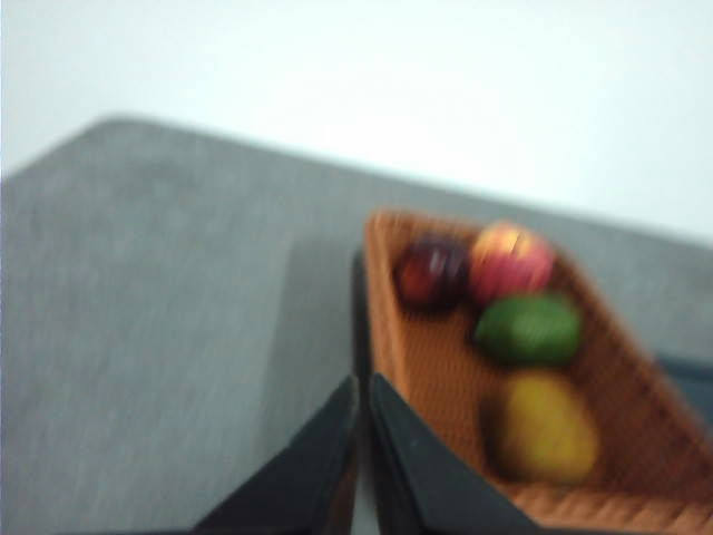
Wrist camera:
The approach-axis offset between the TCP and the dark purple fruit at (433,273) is 10.3 inches.
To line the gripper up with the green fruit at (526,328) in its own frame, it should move 4.5 inches to the right and 3.8 inches down.
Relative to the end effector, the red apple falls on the right.
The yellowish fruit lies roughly 7.5 inches from the fingertips.
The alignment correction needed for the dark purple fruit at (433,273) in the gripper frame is 2.1 inches to the right and 2.8 inches down.
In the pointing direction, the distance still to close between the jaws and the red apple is 10.8 inches.
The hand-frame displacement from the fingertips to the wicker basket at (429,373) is 1.8 inches to the right, 5.0 inches down and 8.2 inches forward.
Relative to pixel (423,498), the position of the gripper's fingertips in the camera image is higher.
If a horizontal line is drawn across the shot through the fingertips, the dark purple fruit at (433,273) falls above it.
